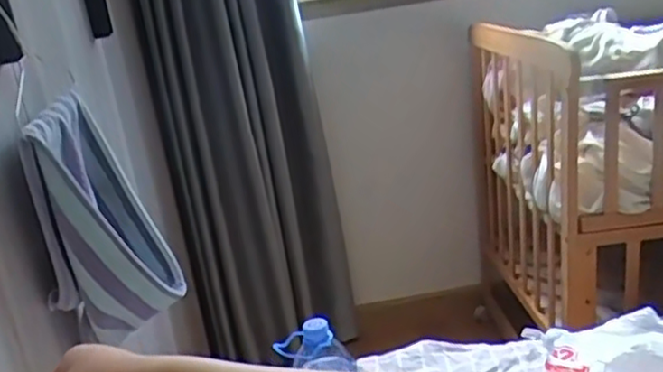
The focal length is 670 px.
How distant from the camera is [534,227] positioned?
1593 millimetres

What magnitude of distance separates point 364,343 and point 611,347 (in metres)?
1.331

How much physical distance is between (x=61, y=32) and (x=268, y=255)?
0.913 m

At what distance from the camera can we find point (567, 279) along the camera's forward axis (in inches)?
52.02

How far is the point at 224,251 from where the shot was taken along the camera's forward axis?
5.758 ft

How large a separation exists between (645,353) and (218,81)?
1153 millimetres

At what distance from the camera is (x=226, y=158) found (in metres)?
1.689

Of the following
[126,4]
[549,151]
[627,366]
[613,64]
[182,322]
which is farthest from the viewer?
[182,322]

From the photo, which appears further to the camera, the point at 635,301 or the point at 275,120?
the point at 275,120

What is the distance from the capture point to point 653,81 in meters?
1.181

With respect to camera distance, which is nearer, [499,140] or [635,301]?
[635,301]

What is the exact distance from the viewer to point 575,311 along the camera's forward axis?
1.382 m

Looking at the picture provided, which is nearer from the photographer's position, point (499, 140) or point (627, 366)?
point (627, 366)

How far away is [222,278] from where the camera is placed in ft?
5.818

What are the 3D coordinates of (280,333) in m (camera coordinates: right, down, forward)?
(-0.141, 0.407, 1.835)

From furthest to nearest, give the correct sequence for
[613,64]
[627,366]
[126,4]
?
[126,4] → [613,64] → [627,366]

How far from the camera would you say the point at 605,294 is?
166.4 centimetres

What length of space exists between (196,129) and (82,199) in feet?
2.991

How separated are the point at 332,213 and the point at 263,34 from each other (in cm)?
54.3

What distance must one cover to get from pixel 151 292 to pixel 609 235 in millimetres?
875

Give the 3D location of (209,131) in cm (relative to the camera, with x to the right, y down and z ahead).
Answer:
(-30.6, -13.7, 166.7)

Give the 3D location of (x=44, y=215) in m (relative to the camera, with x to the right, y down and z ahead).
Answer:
(-0.333, 0.034, 0.773)

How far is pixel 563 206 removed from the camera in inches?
51.12
